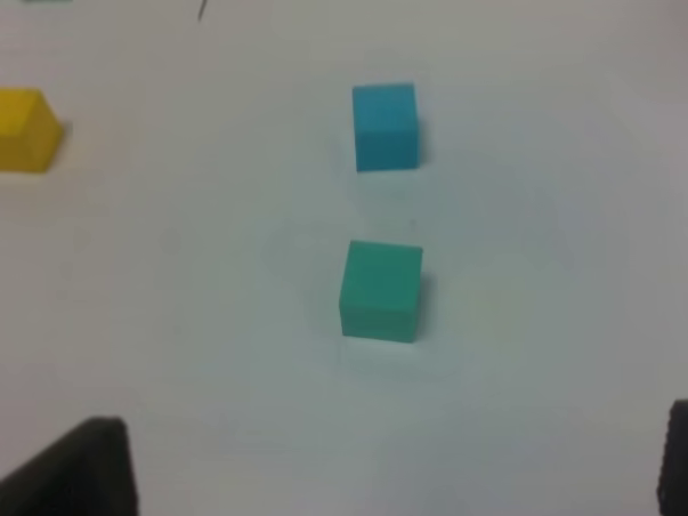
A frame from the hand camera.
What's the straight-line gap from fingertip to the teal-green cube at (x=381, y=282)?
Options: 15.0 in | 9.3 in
9.3 in
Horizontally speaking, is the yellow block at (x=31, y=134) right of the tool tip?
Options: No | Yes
No
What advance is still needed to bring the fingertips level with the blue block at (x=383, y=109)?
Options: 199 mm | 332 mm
332 mm
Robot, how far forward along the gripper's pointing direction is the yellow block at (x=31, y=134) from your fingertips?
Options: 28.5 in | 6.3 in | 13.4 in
13.4 in
